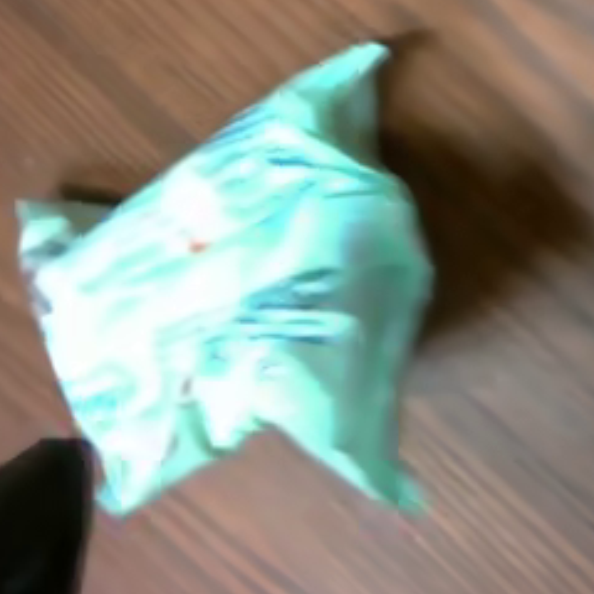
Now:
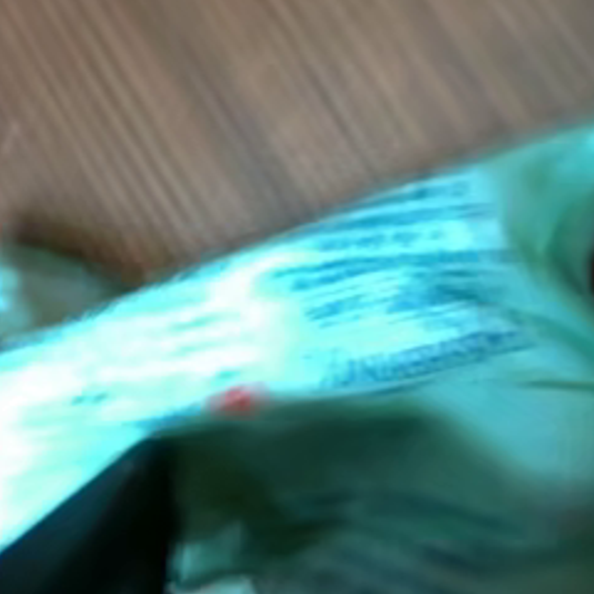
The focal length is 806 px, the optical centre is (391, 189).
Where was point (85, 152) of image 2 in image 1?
[70, 155]
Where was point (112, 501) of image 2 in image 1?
on the gripper
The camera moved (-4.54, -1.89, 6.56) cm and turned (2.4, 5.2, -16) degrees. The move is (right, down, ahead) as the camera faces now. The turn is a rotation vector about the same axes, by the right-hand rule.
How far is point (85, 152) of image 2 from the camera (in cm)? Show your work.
Match in image 1: (70, 155)
Lens distortion: small
Corrected for the turn = (70, 155) rotated by (-2.4, -5.2, 16) degrees = (2, 87)
Disparity in x = 2 - 85 = -83 px
Pixels from centre = 2 - 391 = -389 px
Depth = (focal length · move right - pixels from centre · move ahead) / disparity = (806 · (-4.54) - (-389) · 6.56) / (-83) = (-3659.24 - (-2551.84)) / (-83) = -1107.4 / (-83) = 13.3 cm
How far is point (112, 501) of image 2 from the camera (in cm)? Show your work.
Match in image 1: it moves with the camera, so can't triangulate
Depth by eye ≈ 7.6 cm
